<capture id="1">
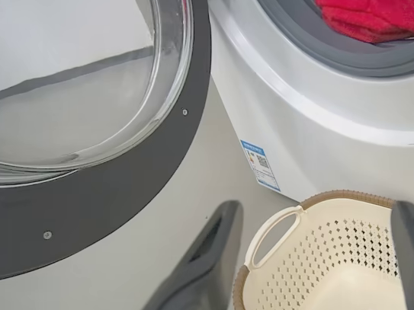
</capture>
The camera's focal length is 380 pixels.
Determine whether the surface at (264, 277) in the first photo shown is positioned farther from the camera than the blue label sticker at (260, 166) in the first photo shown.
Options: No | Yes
No

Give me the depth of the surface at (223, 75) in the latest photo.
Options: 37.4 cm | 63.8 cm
63.8 cm

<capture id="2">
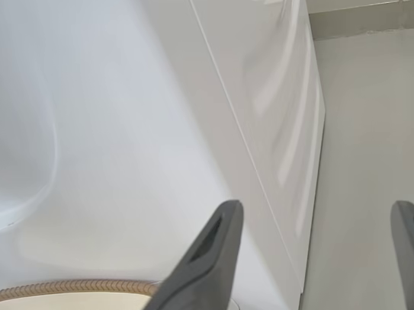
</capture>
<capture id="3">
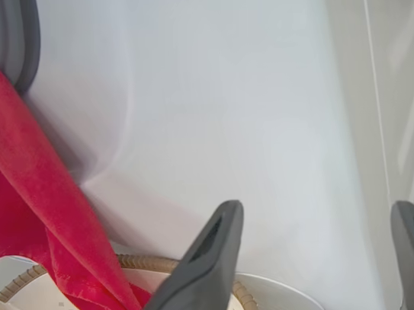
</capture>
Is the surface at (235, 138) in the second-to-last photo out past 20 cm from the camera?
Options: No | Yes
Yes

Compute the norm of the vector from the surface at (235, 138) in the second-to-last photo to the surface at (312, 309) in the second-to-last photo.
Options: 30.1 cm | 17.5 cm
30.1 cm

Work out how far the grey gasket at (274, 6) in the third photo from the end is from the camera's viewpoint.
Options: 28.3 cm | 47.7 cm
47.7 cm

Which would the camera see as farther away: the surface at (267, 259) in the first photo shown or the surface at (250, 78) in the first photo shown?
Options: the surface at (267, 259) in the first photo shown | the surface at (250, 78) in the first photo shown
the surface at (250, 78) in the first photo shown

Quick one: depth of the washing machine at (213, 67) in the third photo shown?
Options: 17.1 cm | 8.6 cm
17.1 cm

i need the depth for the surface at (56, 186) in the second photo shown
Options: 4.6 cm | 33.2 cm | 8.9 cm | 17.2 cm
33.2 cm

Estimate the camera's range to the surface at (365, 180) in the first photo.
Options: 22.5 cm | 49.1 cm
49.1 cm

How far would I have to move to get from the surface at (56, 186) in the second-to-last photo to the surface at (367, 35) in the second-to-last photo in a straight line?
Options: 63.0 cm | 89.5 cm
89.5 cm

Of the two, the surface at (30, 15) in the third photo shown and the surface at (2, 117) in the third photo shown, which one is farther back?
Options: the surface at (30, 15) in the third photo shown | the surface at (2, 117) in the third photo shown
the surface at (2, 117) in the third photo shown

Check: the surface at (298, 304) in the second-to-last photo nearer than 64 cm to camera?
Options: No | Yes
Yes

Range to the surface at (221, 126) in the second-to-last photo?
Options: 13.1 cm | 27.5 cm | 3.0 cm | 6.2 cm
27.5 cm

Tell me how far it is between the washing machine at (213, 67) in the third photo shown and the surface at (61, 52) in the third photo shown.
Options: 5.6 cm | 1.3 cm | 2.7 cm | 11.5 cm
11.5 cm

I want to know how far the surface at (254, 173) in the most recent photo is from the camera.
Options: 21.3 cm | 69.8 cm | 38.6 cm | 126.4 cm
21.3 cm

